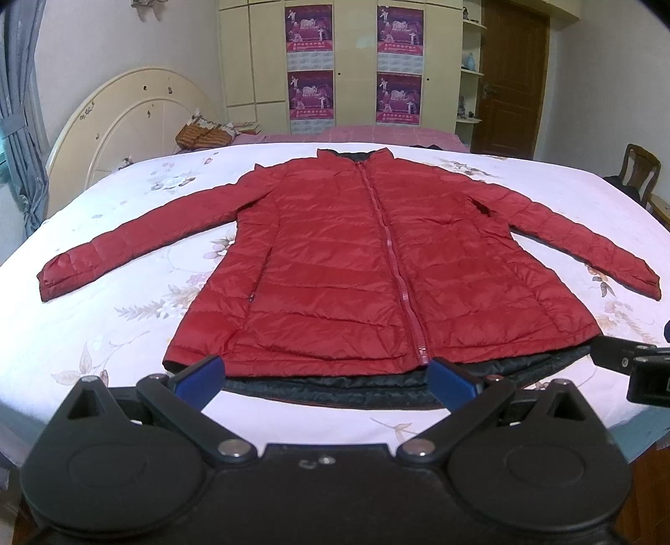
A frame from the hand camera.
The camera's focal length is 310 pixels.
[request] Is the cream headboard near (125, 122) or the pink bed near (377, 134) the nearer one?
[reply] the cream headboard
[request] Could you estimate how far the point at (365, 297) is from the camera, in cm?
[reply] about 31.5 cm
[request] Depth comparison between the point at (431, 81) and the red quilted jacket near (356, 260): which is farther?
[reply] the point at (431, 81)
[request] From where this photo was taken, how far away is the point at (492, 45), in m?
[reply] about 2.081 m
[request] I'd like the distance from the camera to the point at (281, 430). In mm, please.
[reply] about 226 mm
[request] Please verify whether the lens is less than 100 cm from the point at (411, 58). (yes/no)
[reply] no
